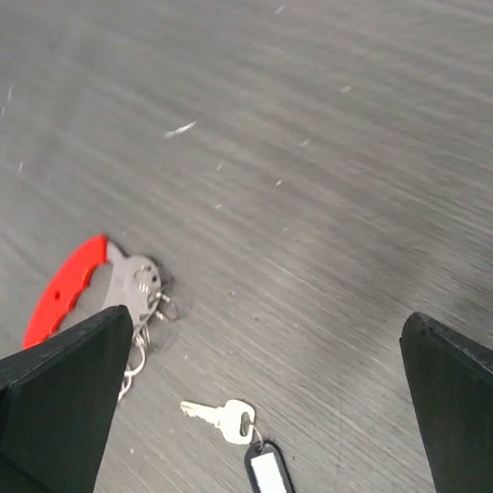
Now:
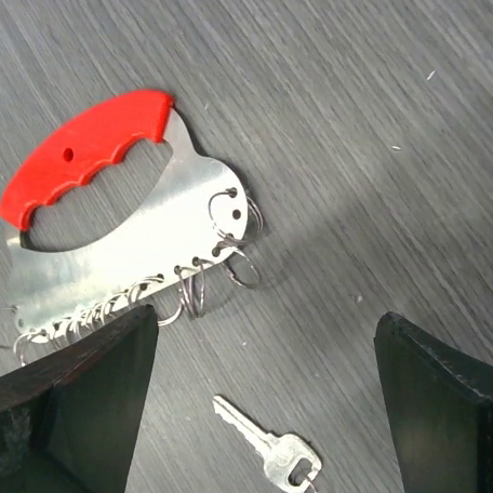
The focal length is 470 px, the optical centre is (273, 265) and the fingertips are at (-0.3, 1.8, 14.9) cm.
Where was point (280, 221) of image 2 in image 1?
[181, 273]
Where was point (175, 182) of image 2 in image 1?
[117, 279]
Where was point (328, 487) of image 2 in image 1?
[266, 425]
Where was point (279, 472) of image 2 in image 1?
[232, 432]
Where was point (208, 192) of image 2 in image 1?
[133, 273]
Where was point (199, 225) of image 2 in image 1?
[135, 295]
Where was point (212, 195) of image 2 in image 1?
[136, 272]
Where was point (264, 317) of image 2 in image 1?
[192, 334]
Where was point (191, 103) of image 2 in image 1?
[117, 233]
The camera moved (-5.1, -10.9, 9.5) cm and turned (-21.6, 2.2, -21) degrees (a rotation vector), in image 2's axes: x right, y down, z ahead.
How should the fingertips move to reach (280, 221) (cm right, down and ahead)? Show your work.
Same point in image 1: (181, 273)
Lens distortion: small
Without the rotation = (181, 273) rotated by (21.6, -2.2, 21) degrees = (192, 50)
Shift in y = 50 − 221 = -171 px
Pixels from centre = 50 − 265 = -215 px
Depth = (focal length × move down − pixels from centre × move ahead) ÷ shift = (470 × (-10.9) − (-215) × 9.5) ÷ (-171) = (-5123 − (-2042.5)) ÷ (-171) = -3080.5 ÷ (-171) = 18.0 cm
Right of the camera = (x − centre x) × depth ÷ focal length = (280 − 273) × 18.0 ÷ 470 = 0.3 cm
Down from the camera = (y − centre y) × depth ÷ focal length = (221 − 265) × 18.0 ÷ 470 = -1.7 cm
Offset = (right, down, depth) − fingertips = (0.3, -1.7, 18.0) − (-0.3, 1.8, 14.9) = (0.6, -3.5, 3.1) cm
Between the fingers? no
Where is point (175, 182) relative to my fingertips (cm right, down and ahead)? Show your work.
Same point in image 1: (117, 279)
Lens distortion: small
Without the rotation = (117, 279) rotated by (21.6, -2.2, 21) degrees = (123, 29)
Shift in y = 29 − 182 = -153 px
Pixels from centre = 29 − 265 = -236 px
Depth = (focal length × move down − pixels from centre × move ahead) ÷ shift = (470 × (-10.9) − (-236) × 9.5) ÷ (-153) = (-5123 − (-2242)) ÷ (-153) = -2881 ÷ (-153) = 18.8 cm
Right of the camera = (x − centre x) × depth ÷ focal length = (175 − 273) × 18.8 ÷ 470 = -3.9 cm
Down from the camera = (y − centre y) × depth ÷ focal length = (182 − 265) × 18.8 ÷ 470 = -3.3 cm
Offset = (right, down, depth) − fingertips = (-3.9, -3.3, 18.8) − (-0.3, 1.8, 14.9) = (-3.6, -5.1, 3.9) cm
Between the fingers? no
